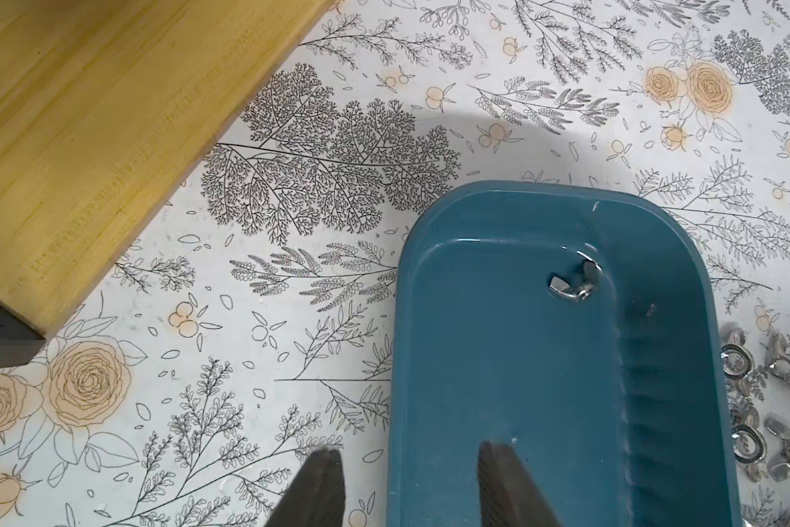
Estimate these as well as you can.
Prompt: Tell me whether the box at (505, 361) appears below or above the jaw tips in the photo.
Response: above

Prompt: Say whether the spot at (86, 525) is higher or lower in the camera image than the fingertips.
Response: lower

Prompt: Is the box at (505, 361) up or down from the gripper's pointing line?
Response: down

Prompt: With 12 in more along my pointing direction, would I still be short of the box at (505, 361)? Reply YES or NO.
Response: NO

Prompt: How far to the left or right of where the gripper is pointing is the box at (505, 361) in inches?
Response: 2.4 in to the right

